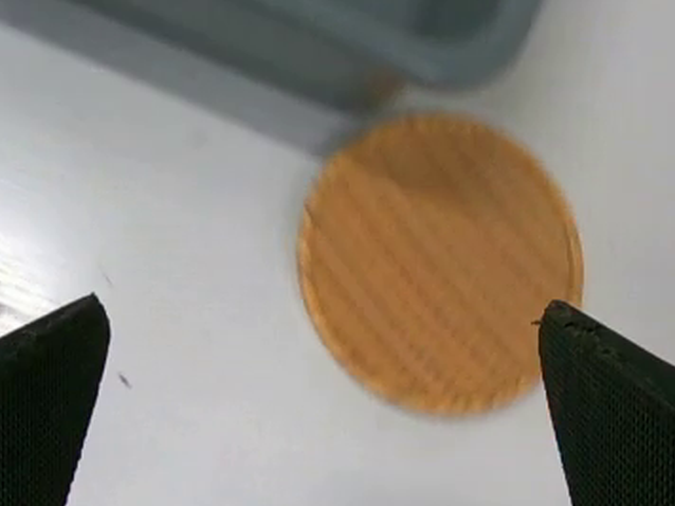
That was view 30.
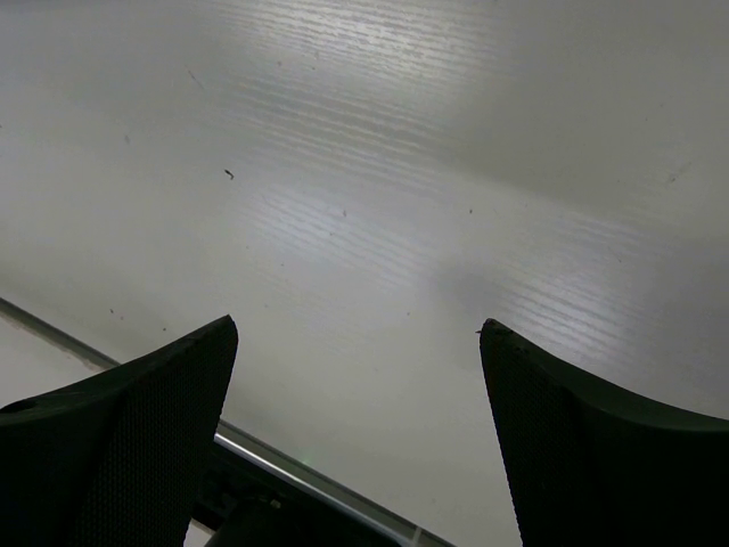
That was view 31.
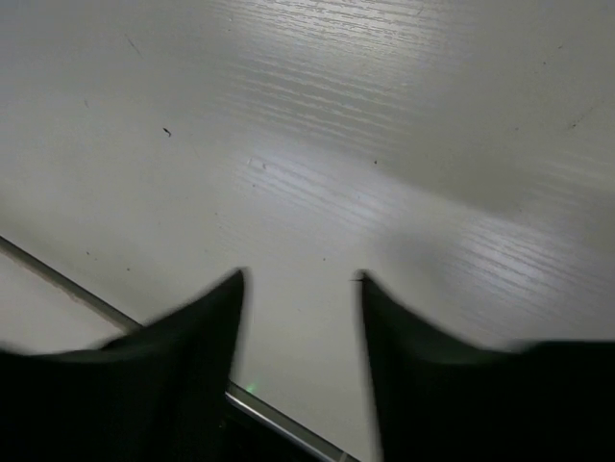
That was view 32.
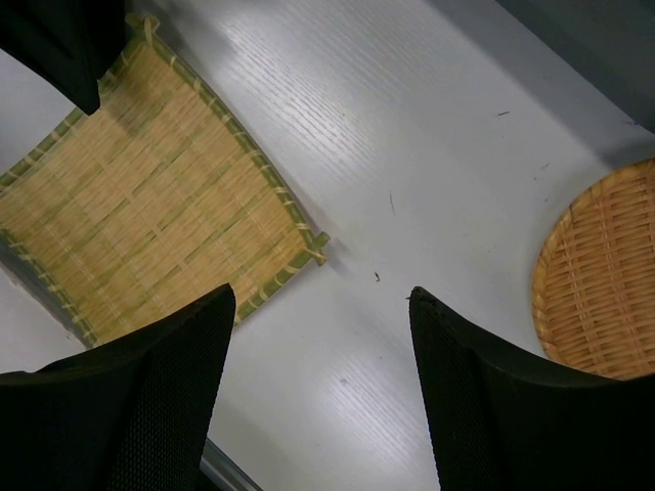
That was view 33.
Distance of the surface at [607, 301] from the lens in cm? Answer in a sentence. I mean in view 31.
It's 20.6 centimetres away.
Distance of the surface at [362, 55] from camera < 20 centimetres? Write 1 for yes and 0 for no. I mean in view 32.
1
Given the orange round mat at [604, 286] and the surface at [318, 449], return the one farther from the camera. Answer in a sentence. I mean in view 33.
It would be the surface at [318, 449].
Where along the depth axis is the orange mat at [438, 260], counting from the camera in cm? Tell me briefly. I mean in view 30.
Looks like 44.5 centimetres.
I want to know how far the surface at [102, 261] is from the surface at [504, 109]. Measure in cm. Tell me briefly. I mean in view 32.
Roughly 34.5 centimetres.
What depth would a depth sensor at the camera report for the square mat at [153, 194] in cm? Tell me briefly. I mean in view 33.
Roughly 31.2 centimetres from the viewpoint.
